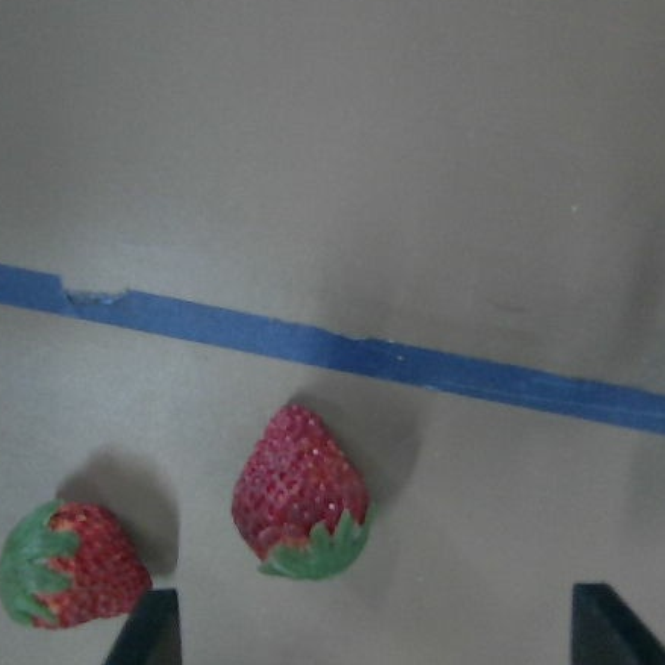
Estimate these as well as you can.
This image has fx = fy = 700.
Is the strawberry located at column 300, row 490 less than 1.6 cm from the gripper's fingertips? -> nope
